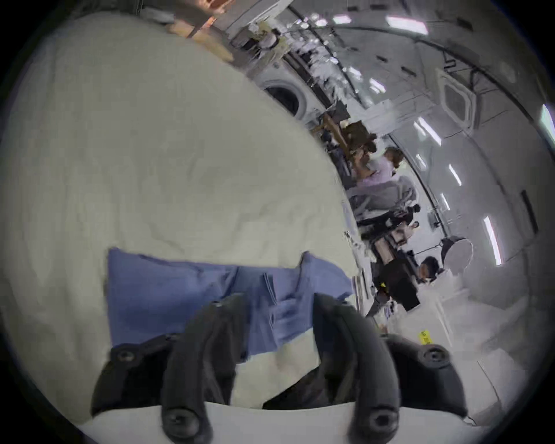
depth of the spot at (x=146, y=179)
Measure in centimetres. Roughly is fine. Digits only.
16
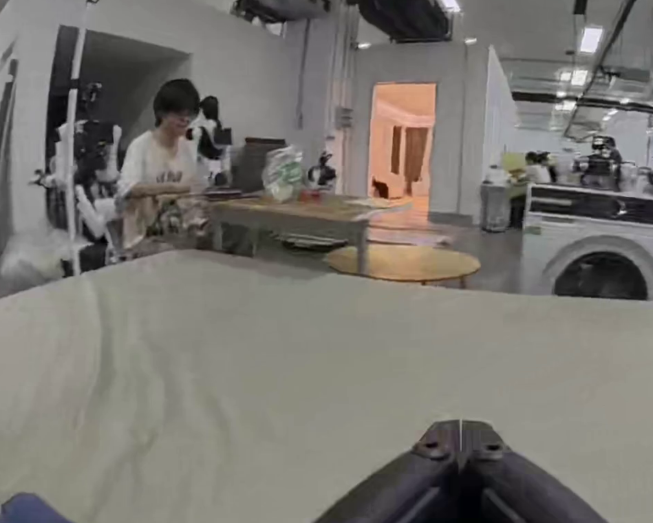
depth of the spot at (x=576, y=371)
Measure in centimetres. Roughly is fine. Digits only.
49
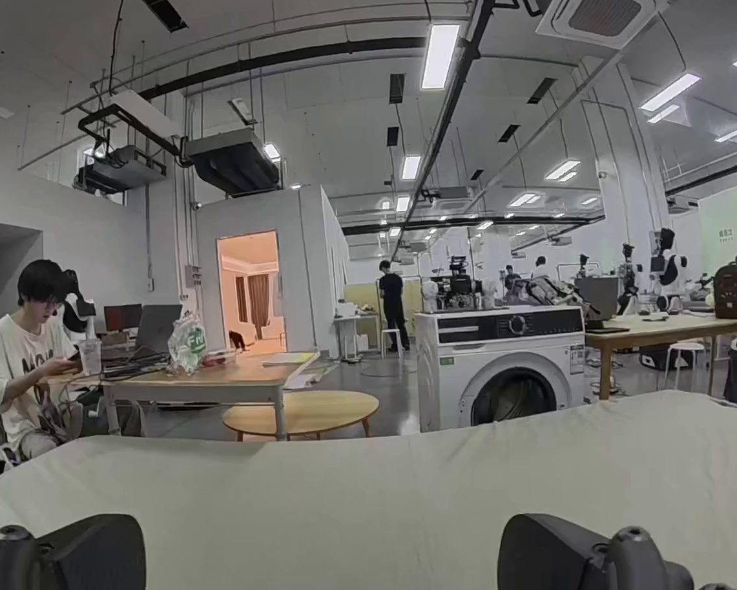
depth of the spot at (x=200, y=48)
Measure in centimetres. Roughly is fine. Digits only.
401
